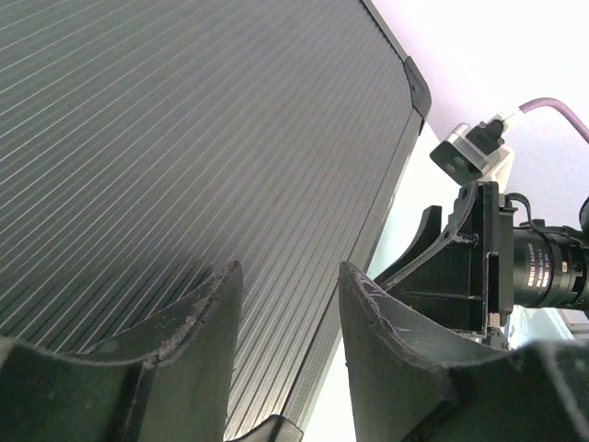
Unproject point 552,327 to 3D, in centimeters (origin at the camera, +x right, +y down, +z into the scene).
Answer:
(41.0, 16.9, 62.5)

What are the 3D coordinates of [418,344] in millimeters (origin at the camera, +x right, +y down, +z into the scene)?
(22, 22, 71)

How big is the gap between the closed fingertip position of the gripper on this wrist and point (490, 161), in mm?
227

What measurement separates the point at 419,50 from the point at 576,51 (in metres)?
0.178

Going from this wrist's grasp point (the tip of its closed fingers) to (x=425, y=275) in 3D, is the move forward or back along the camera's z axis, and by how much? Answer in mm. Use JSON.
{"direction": "forward", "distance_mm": 99}

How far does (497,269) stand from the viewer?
24.3 cm

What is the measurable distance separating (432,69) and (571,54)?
0.156 metres

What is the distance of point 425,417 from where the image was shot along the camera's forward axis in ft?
0.185

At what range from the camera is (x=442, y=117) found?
0.571 metres

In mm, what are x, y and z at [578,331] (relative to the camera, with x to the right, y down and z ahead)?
(473, 183, 655)

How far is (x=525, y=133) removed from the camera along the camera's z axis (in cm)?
53.9

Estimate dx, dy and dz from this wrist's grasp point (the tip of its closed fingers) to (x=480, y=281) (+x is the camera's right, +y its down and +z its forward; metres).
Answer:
(0.116, 0.018, 0.091)

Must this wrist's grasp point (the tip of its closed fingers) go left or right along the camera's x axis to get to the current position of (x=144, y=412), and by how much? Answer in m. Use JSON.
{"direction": "left", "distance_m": 0.019}

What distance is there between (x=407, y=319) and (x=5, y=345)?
3.03 inches

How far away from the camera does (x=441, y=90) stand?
1.798 feet

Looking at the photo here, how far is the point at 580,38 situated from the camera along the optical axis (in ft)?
1.463

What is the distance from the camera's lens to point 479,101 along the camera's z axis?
536 millimetres

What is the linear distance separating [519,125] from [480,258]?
1.253 ft

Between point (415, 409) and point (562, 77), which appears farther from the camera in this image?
point (562, 77)

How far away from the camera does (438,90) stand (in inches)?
21.64

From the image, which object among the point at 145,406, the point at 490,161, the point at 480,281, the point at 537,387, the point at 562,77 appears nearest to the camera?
the point at 537,387

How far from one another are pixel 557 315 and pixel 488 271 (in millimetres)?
522

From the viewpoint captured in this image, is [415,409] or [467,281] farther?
[467,281]

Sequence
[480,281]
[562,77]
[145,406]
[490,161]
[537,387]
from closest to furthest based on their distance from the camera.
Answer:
[537,387], [145,406], [480,281], [490,161], [562,77]

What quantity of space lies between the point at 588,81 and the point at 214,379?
1.846 feet

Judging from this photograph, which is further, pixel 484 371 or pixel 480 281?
pixel 480 281

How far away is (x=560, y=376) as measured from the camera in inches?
1.28
